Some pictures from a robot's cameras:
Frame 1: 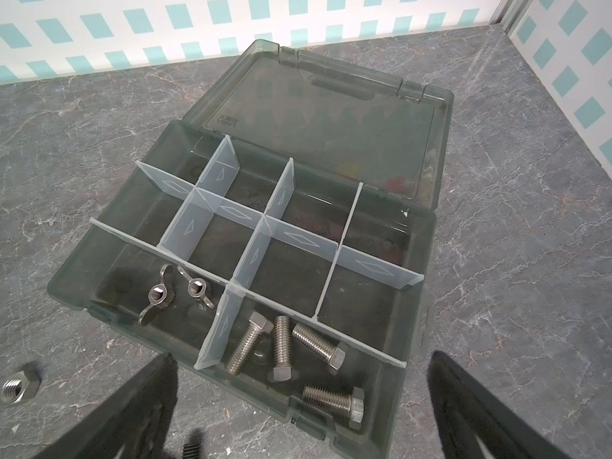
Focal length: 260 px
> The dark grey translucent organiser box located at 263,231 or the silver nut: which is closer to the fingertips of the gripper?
The dark grey translucent organiser box
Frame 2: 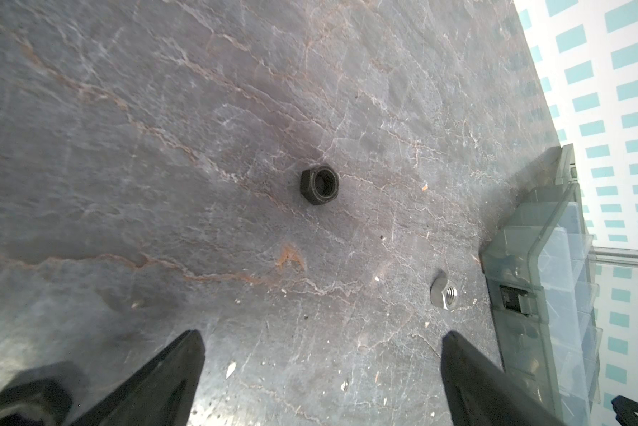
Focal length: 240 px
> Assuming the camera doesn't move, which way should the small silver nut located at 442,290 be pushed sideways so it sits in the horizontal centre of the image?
Left
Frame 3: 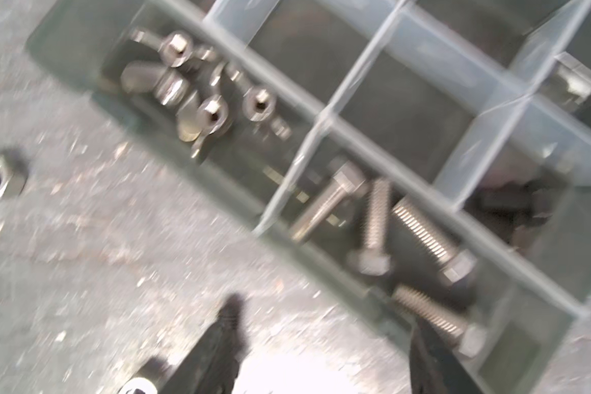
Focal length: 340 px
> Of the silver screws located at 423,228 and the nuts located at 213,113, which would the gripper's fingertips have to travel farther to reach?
The nuts
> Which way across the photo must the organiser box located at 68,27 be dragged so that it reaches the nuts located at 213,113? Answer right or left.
Right
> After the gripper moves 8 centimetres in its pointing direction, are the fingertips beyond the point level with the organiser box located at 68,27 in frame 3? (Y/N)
N
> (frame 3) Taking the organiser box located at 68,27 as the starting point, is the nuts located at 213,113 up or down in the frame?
Down
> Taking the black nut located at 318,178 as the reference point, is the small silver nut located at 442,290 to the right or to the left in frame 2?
Right
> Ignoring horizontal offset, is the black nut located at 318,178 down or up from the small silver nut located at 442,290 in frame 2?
Up
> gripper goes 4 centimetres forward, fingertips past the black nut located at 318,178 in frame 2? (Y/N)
N
